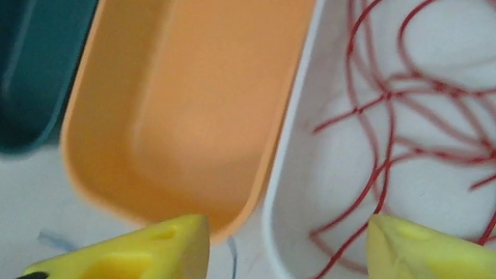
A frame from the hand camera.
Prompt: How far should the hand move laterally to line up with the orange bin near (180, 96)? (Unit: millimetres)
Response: Around 90 mm left.

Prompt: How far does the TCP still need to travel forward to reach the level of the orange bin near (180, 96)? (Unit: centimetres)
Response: Around 21.9 cm to go.

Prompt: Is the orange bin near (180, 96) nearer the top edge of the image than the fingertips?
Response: Yes.

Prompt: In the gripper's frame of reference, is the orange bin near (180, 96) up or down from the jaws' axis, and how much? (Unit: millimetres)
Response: It's 71 mm down.

